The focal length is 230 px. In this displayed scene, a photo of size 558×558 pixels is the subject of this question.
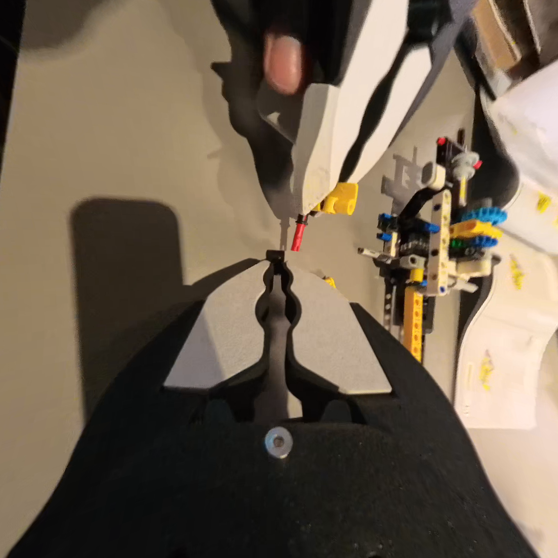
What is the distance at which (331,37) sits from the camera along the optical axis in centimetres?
8.3

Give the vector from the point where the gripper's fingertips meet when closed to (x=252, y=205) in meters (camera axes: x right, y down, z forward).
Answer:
(-0.016, -0.038, 0.004)

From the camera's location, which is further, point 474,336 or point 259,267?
point 474,336

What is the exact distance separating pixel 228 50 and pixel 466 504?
0.226 metres

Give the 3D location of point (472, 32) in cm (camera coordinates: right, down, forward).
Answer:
(18.5, -23.6, 22.3)

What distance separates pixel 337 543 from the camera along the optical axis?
38mm

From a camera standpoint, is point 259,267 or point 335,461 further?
point 259,267

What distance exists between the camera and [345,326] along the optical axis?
8.5 centimetres

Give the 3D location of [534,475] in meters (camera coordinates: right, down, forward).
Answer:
(0.259, 0.199, 0.238)

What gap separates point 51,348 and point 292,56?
164mm

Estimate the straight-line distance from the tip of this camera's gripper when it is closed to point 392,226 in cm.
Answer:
9.5

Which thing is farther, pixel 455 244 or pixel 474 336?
pixel 474 336

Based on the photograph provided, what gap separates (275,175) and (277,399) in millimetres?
143

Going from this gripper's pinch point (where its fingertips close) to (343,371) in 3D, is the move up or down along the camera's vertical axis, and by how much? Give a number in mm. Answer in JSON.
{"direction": "down", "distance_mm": 36}

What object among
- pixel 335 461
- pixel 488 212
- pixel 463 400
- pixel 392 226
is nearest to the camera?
pixel 335 461

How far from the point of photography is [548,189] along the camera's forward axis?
21.6 cm

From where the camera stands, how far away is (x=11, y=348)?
0.101 metres

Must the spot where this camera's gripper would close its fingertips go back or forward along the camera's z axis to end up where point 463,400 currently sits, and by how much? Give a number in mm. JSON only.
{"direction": "forward", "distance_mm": 59}

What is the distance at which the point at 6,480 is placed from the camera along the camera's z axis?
3.83 inches

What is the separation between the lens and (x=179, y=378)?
6.6cm

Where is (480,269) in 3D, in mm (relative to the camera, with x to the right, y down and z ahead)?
(122, -6, 142)

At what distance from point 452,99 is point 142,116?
0.928 ft

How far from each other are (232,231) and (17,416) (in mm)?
128

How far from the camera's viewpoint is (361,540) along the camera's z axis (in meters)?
0.038

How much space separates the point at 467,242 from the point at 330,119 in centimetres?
12.2

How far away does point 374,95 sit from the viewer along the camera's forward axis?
0.376 ft

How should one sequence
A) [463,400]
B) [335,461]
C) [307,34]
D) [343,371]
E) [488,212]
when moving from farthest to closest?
[463,400], [488,212], [307,34], [343,371], [335,461]
